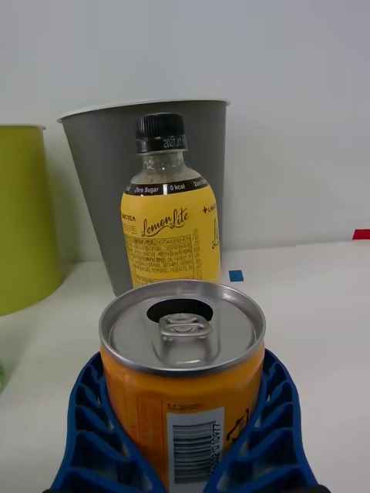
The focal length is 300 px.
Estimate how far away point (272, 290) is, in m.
0.39
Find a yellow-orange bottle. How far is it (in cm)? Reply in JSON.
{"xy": [167, 218], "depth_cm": 17.4}
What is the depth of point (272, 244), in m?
0.54
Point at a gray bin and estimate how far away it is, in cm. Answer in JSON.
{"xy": [103, 149], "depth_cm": 30.6}
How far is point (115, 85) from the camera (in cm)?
44.7
